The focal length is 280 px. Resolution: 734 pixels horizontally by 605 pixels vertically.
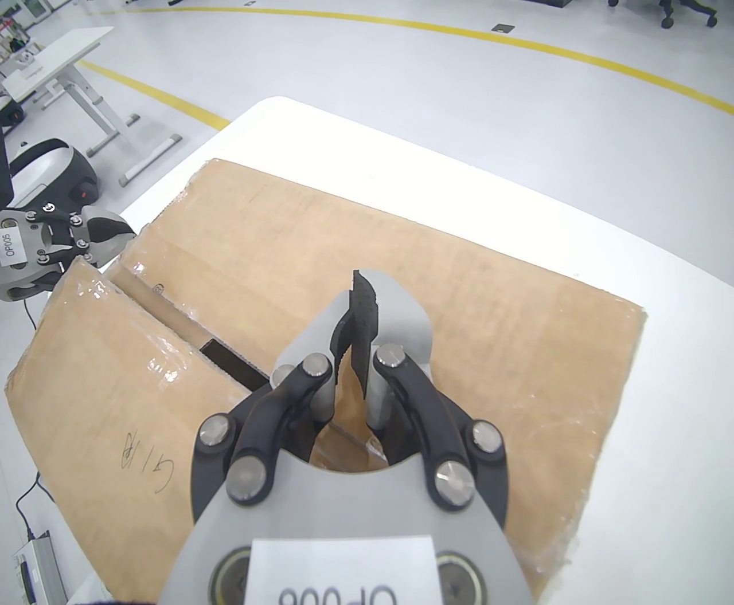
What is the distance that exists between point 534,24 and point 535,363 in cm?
244.5

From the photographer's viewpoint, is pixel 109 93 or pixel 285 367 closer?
pixel 285 367

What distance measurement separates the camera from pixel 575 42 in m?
1.374

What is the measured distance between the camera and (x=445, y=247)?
0.496 feet

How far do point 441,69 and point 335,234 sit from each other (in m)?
1.868

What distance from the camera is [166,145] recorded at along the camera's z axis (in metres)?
1.653

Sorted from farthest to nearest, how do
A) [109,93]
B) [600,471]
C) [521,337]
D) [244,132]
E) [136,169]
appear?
[109,93], [136,169], [244,132], [600,471], [521,337]

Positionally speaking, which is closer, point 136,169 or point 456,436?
point 456,436

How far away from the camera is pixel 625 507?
19.8 cm

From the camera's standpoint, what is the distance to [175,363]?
0.478ft

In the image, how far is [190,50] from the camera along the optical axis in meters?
2.354

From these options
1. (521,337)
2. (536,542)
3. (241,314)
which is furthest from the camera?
(241,314)

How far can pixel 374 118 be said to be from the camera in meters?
1.401

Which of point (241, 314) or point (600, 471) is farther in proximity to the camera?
point (600, 471)

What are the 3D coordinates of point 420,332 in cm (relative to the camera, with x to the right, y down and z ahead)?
(2.2, 1.3, 9.4)

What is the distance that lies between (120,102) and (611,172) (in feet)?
11.222

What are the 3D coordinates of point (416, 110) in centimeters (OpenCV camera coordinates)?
(32.0, -94.9, 136.6)

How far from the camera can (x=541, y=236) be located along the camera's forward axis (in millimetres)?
311

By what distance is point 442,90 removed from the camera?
139.1 cm

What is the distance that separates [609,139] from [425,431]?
163.5 centimetres

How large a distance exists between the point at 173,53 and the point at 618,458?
380.8cm

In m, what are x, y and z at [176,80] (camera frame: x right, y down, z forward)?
(-1.436, -1.741, 2.101)

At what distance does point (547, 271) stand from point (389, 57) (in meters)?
2.092
